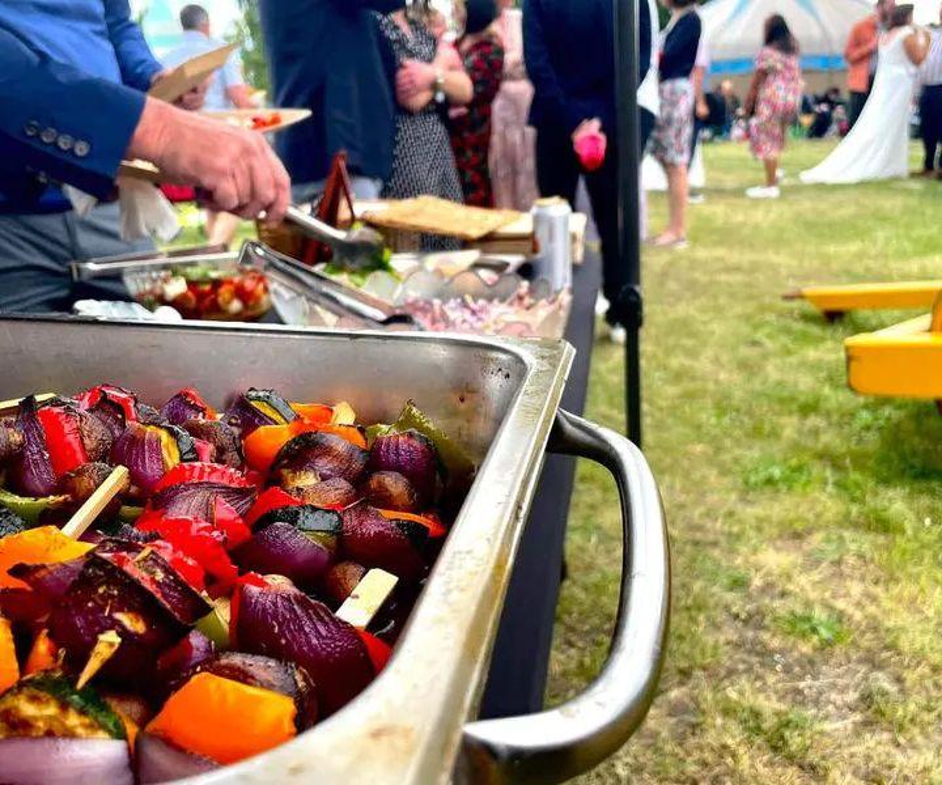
0.09 ft of clearance, enough for the beer can @ (x=552, y=241)? Answer yes or no.

No

Which is nearer to the camera, would you say: the beer can @ (x=552, y=241) or the metal serving tongs @ (x=323, y=288)?

metal serving tongs

How far apart, point to point, are the beer can @ (x=552, y=241) and the metal serving tongs @ (x=323, y=288)? Use feet. Round it.

2

